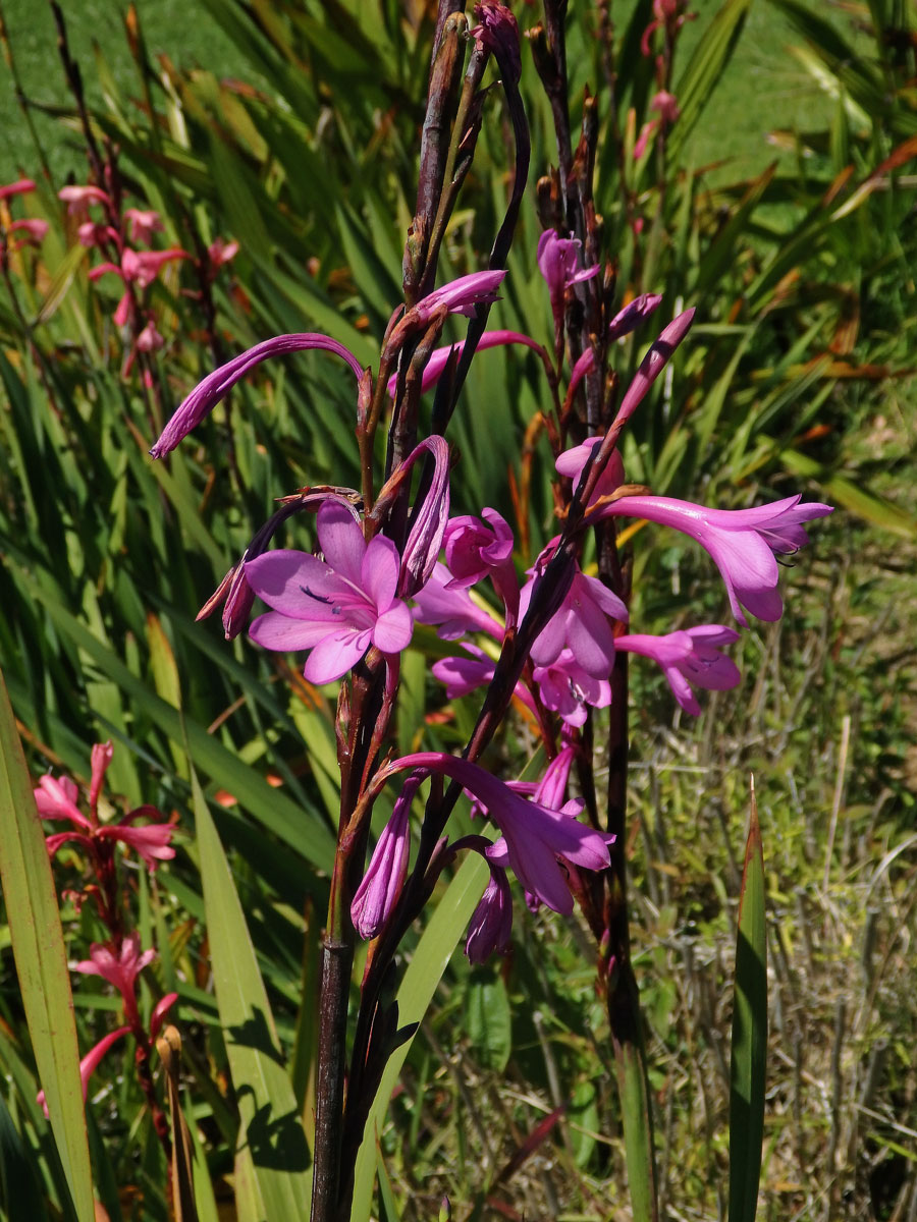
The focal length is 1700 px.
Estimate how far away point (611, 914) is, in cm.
50.9
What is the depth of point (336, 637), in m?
0.42
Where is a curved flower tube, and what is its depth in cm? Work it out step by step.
Location: (733, 543)
Edges: (600, 506), (791, 552)
Size in the image = sqrt((791 - 600)^2 + (552 - 506)^2) = 196 px
Physical size: about 5.2 cm
Depth = focal length * physical size / size in the image = 1700 * 5.2 / 196 = 45.1 cm
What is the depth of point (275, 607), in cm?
41.6
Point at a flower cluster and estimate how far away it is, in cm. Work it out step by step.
Location: (475, 554)
Edges: (475, 275), (503, 945)
Size in the image = sqrt((503 - 475)^2 + (945 - 275)^2) = 671 px
Physical size: about 17.4 cm
Depth = focal length * physical size / size in the image = 1700 * 17.4 / 671 = 44.1 cm
